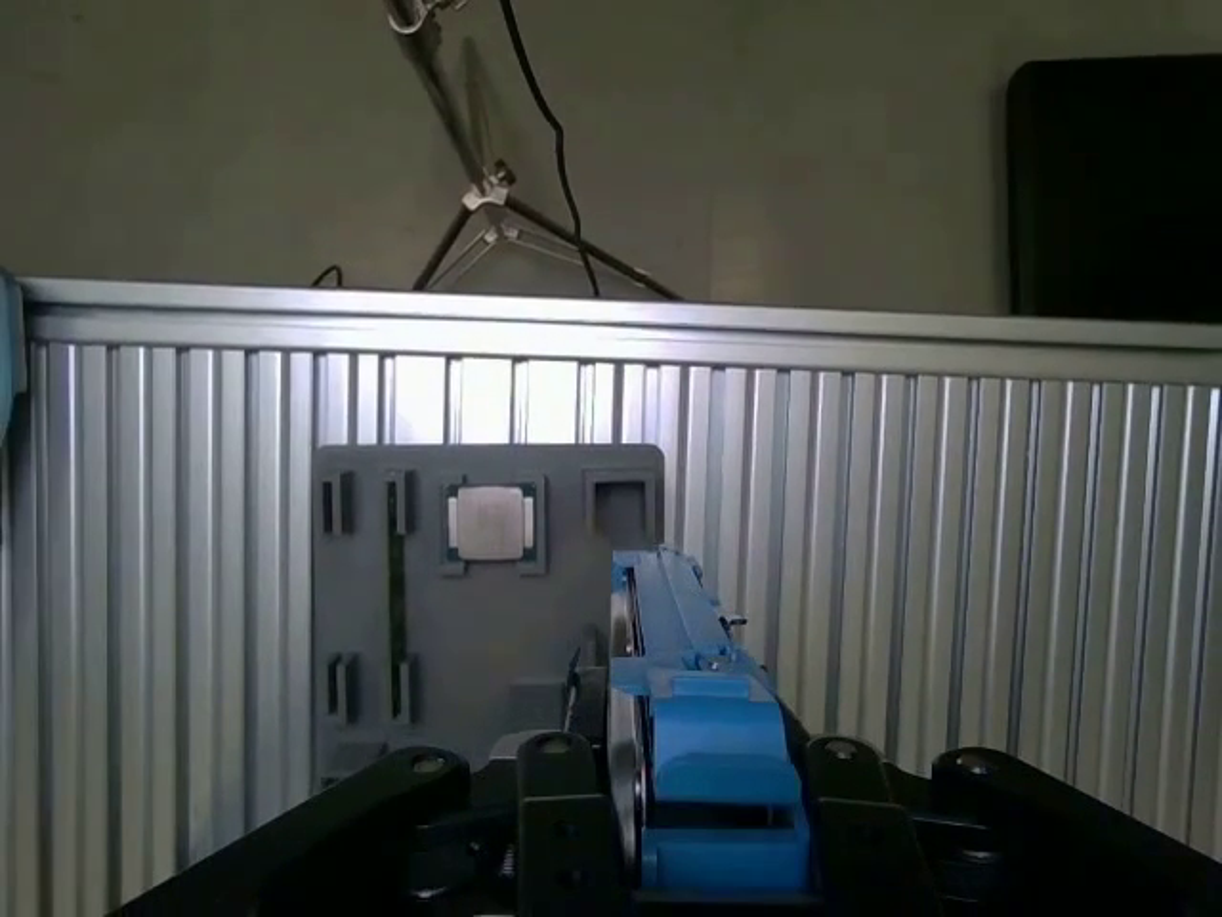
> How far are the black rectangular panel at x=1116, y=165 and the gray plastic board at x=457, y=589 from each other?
roughly 1289 mm
